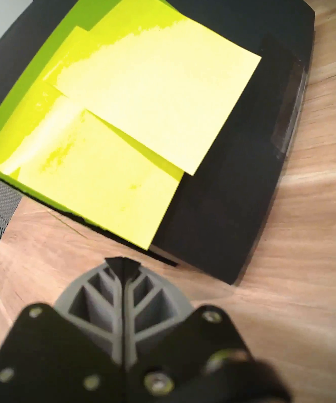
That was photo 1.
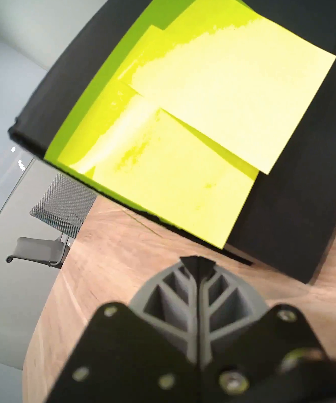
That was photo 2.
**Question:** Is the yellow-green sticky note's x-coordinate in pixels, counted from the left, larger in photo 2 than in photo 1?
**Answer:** Yes.

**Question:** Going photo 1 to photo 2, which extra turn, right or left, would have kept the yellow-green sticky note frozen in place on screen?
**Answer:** Right.

